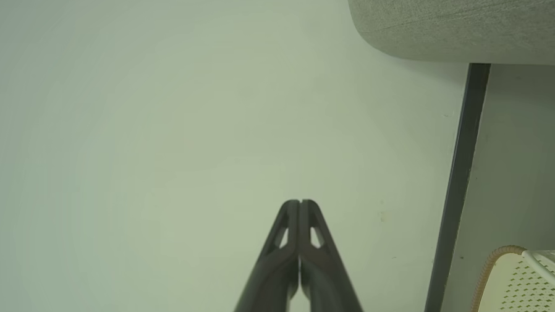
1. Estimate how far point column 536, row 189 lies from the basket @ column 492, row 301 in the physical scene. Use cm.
About 21.9 cm apart.
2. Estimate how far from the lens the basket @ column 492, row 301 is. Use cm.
Estimated at 44.6 cm.
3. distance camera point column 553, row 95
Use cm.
Estimated at 46.3 cm.
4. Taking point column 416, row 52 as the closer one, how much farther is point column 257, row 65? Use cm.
19.5 cm farther.
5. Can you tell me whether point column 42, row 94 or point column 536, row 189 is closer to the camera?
Closer: point column 536, row 189
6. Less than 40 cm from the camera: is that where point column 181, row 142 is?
No.
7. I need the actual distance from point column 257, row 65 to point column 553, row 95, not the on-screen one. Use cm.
Estimated: 50.4 cm.
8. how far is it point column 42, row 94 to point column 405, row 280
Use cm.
approx 89.2 cm
